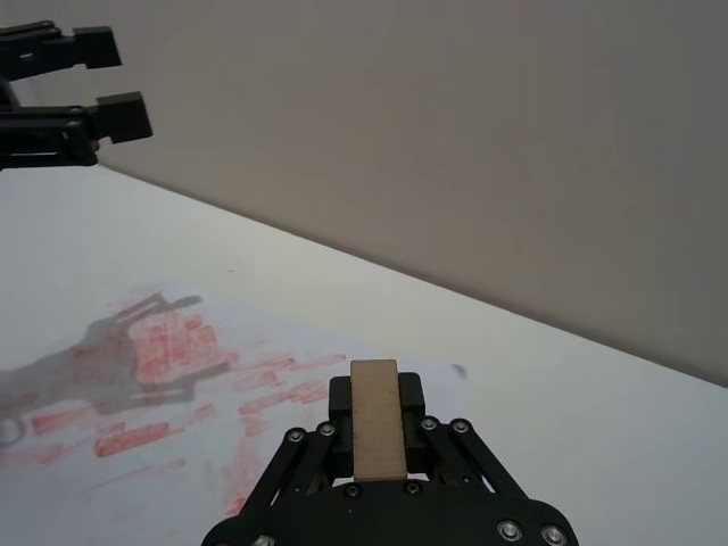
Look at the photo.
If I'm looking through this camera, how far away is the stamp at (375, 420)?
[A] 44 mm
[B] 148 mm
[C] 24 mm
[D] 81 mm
B
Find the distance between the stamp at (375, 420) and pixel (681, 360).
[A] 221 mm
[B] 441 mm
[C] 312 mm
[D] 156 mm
C
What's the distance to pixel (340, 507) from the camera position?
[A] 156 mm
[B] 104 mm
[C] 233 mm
B
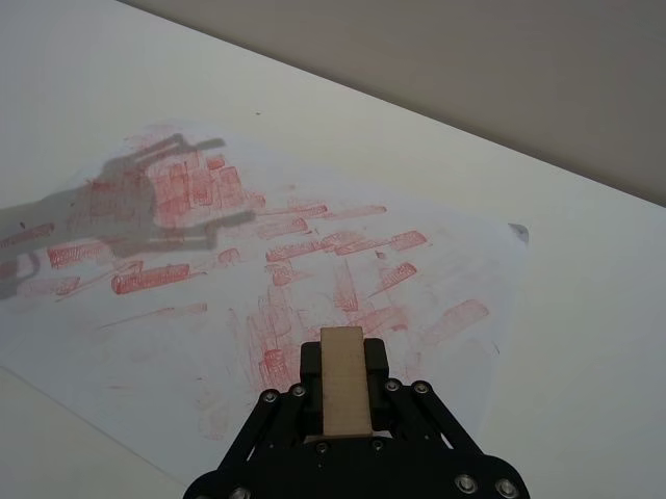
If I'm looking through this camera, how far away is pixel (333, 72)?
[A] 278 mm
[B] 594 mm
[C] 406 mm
C
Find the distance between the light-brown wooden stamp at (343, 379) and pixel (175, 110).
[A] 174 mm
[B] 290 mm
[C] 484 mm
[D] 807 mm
B
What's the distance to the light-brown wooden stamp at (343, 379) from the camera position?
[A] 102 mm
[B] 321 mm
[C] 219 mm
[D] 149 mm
D
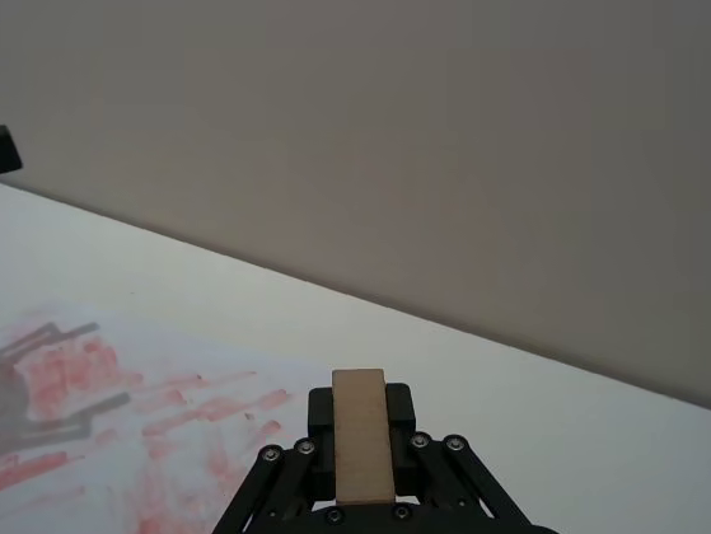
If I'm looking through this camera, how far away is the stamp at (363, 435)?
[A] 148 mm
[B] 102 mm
A
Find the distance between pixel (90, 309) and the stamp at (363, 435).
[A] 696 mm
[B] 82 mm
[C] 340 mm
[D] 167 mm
C
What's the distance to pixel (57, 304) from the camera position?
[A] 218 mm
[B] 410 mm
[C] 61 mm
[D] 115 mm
B
